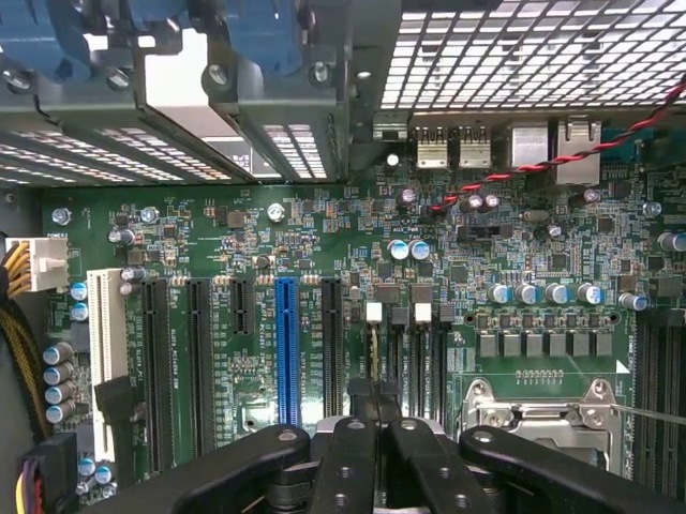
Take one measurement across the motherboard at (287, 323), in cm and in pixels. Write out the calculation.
Real span: about 27.8 cm
Edge pixels: (49, 333), (649, 308)
Apparent span = sqrt((649 - 49)^2 + (333 - 308)^2) = 601 px
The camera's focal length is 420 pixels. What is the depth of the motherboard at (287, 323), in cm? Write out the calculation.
Depth = focal length * real span / apparent span = 420 * 27.8 / 601 = 19.4 cm
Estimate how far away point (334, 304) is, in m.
0.191
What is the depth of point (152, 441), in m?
0.195
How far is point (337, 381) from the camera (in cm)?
19.5
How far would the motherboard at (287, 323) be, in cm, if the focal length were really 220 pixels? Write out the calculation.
Depth = focal length * real span / apparent span = 220 * 27.8 / 601 = 10.2 cm
